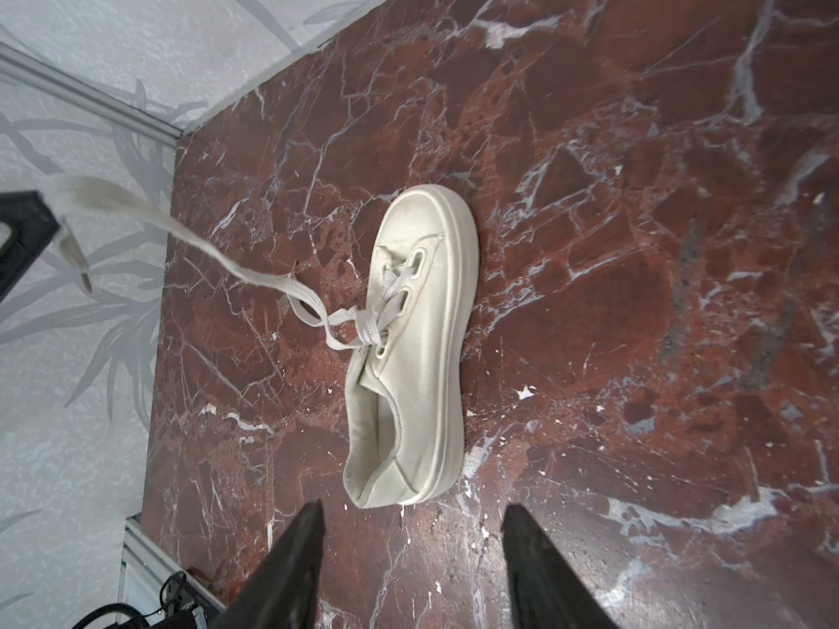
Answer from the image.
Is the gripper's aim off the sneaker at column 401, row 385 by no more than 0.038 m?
No
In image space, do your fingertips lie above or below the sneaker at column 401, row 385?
Below
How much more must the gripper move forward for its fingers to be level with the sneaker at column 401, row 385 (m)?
Approximately 0.146 m
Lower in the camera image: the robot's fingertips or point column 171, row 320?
The robot's fingertips
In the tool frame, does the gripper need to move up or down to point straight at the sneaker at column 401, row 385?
Down
